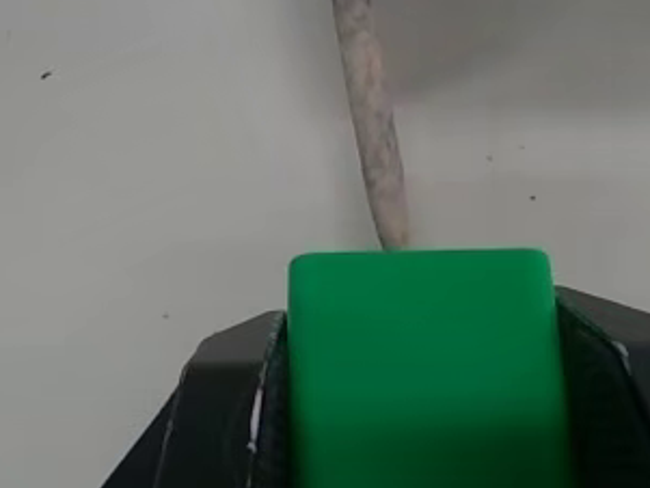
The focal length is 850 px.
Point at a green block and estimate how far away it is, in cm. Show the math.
Pixel: (422, 381)
Opposite edges: (293, 402), (565, 389)
Apparent size = sqrt((565 - 293)^2 + (402 - 389)^2) = 272 px
Real size ≈ 2.6 cm
Depth = focal length * real size / apparent size = 850 * 2.6 / 272 = 8.1 cm
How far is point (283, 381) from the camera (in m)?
0.083
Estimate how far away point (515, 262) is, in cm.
8.6
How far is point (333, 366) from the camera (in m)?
0.083
